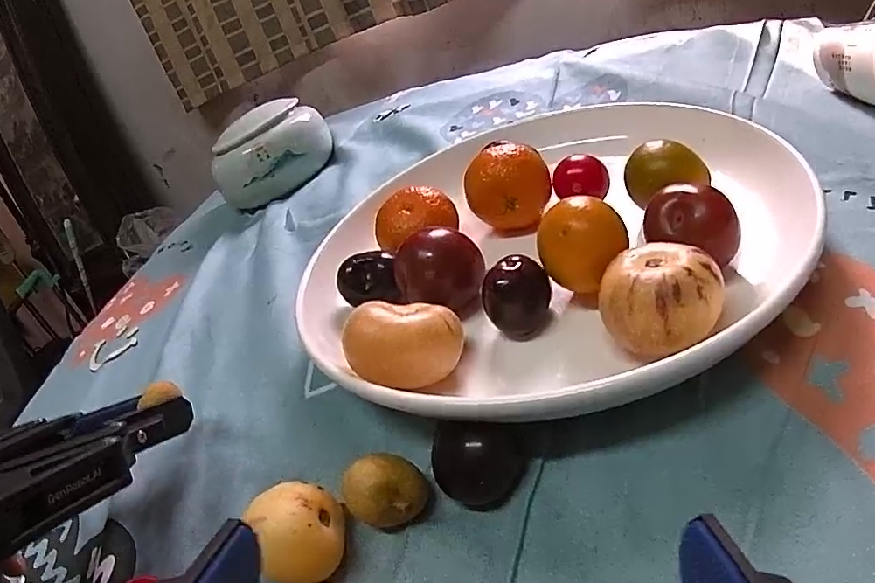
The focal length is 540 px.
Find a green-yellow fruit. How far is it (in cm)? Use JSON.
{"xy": [384, 489], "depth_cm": 17.3}
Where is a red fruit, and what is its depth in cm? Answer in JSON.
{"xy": [578, 174], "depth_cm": 26.1}
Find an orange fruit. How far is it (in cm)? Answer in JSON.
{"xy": [583, 233], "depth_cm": 19.8}
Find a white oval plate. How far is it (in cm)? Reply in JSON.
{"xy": [573, 367], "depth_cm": 20.0}
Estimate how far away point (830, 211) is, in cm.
21.5
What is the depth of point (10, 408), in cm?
153.2
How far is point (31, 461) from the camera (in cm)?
14.9
